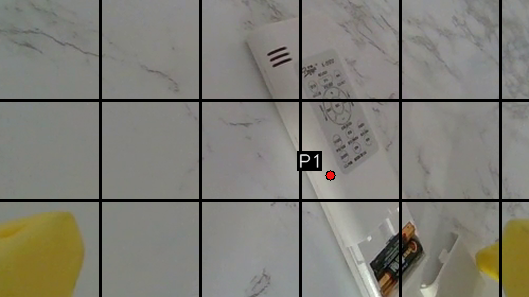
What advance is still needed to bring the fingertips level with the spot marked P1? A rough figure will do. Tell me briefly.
About 9 centimeters.
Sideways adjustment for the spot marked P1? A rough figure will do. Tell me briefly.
2 centimeters to the right, roughly.
